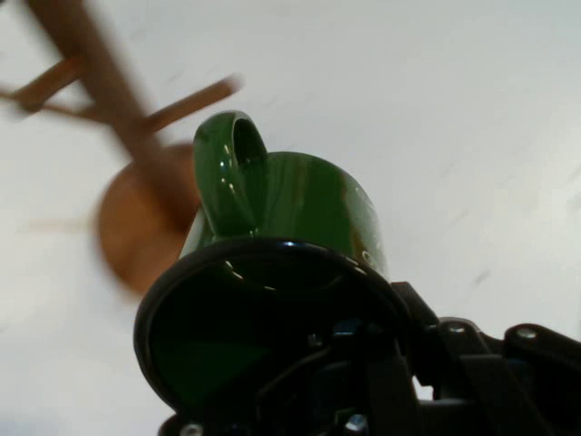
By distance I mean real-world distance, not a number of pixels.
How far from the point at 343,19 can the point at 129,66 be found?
8.30 inches

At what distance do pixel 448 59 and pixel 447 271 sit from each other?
207 mm

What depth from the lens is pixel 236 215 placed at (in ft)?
0.464

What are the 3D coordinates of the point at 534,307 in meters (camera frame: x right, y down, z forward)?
(0.167, 0.062, 0.382)

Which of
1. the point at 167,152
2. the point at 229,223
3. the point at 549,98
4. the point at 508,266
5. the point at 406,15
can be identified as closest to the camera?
the point at 229,223

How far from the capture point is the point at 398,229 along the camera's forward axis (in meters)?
0.420

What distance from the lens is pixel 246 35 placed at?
53.6cm

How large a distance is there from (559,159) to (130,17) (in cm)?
42.5

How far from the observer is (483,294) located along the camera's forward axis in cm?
39.0

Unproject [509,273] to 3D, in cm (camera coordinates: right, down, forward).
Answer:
(15.6, 4.0, 39.5)

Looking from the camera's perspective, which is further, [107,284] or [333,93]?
[333,93]

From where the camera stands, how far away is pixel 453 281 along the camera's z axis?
0.397 metres

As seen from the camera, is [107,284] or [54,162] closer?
[107,284]

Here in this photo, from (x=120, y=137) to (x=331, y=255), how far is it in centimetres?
19.8

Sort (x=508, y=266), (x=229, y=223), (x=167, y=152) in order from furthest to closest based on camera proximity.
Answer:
(x=508, y=266)
(x=167, y=152)
(x=229, y=223)

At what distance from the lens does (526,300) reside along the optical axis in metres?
0.384

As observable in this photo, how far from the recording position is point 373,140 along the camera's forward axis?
18.21 inches

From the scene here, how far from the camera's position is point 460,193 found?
0.430 meters

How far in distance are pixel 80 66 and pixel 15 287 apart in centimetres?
25.0

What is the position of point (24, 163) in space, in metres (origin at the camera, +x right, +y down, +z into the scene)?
(-0.233, -0.048, 0.485)

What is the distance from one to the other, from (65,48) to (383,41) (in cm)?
34.2

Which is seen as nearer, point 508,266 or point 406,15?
point 508,266

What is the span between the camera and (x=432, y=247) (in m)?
0.410
